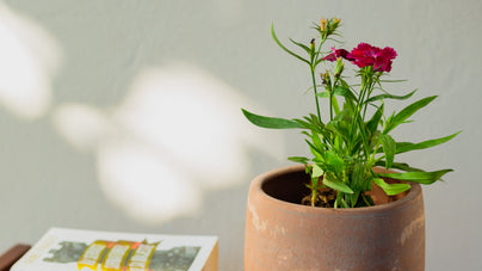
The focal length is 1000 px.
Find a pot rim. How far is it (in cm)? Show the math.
Pixel: (327, 210)
Endpoints: (251, 186), (421, 196)
Size in the image = √((421 - 251)² + (196 - 186)²) = 170 px
True size ≈ 14.8 cm
Distance = focal length · true size / size in the image = 1000 · 14.8 / 170 = 87.1 cm
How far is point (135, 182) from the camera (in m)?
1.178
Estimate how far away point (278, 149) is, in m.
1.106
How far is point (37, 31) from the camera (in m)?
1.147
